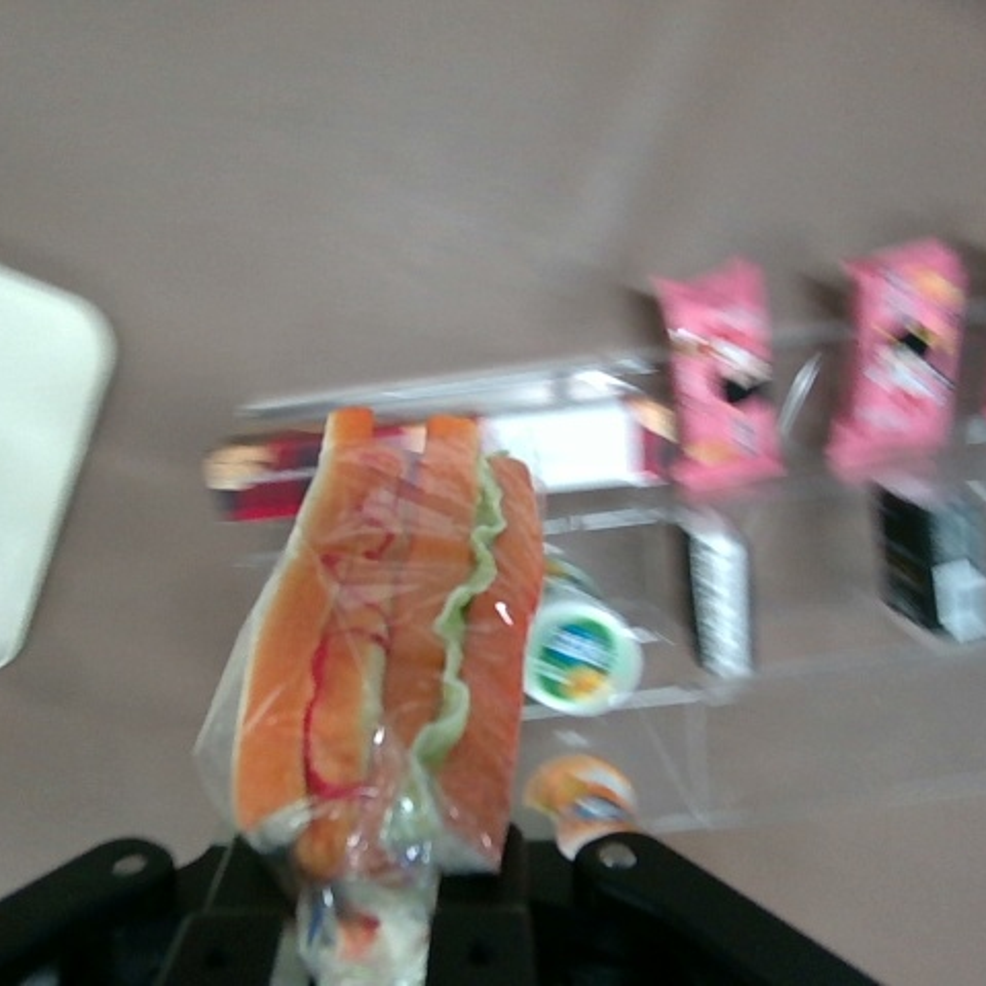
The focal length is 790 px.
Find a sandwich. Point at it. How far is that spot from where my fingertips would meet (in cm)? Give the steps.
Where the fingertips would meet: pixel (403, 766), depth ≈ 15.5 cm
Sandwich: pixel (393, 639), depth ≈ 12.3 cm
Ahead = object depth − fingertip depth = 12.3 − 15.5 = -3.2 cm
Right of the fingertips ≈ 0.0 cm
Down from the fingertips ≈ -3.1 cm
Straight-line distance = √(ahead² + right² + down²) = √((-3.2)² + 0.0² + (-3.1)²) = 4.5 cm
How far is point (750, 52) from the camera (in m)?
0.48
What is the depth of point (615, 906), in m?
0.10
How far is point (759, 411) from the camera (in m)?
0.46
